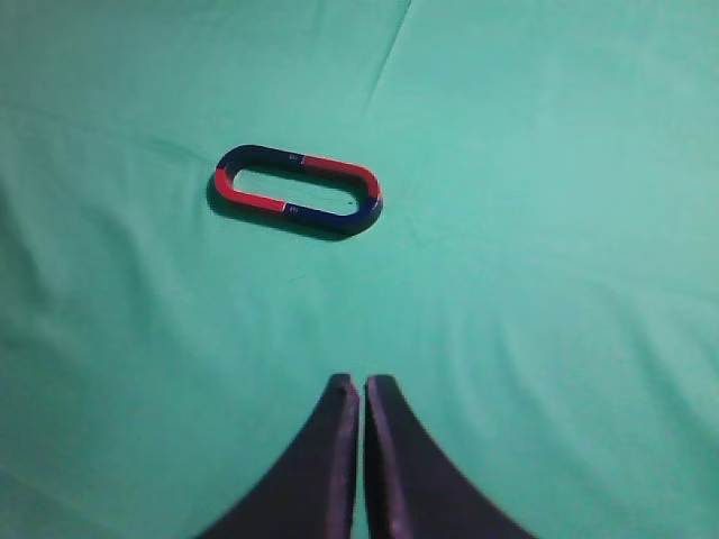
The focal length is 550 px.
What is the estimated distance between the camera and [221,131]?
0.575 meters

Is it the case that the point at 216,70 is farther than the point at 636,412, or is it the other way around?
the point at 216,70

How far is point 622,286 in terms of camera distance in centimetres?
44.8

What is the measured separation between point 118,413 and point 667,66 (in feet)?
1.870

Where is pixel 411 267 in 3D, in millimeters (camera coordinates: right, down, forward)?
(44, 17, 487)

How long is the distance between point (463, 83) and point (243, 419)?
371 mm

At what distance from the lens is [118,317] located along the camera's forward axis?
0.493 metres

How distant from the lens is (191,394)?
17.96 inches

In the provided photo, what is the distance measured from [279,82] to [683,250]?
41.4cm

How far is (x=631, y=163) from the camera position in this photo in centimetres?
48.3

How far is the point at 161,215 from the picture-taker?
21.18 inches

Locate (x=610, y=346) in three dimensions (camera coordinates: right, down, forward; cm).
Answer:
(19.4, 7.6, 43.4)

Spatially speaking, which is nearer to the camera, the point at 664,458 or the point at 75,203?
the point at 664,458

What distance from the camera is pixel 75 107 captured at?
61.7 cm

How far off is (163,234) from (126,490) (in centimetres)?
22.3

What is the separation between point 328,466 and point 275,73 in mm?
564

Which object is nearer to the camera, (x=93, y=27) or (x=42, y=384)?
(x=42, y=384)

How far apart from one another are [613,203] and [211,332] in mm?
363

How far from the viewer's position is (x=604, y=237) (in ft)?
1.527

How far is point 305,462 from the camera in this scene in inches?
3.16

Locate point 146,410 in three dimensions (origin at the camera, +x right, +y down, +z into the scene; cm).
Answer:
(-17.7, 13.3, 45.6)
